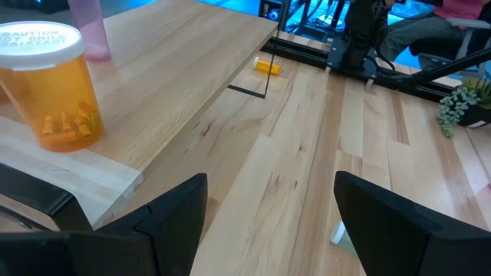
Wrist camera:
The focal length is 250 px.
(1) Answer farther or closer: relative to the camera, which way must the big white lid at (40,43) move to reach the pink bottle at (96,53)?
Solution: farther
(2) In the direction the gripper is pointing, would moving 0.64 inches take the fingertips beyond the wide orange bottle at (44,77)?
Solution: No
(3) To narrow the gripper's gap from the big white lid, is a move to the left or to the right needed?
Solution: left
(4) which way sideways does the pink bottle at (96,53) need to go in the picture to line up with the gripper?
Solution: right
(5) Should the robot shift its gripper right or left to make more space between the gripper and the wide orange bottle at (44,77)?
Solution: right
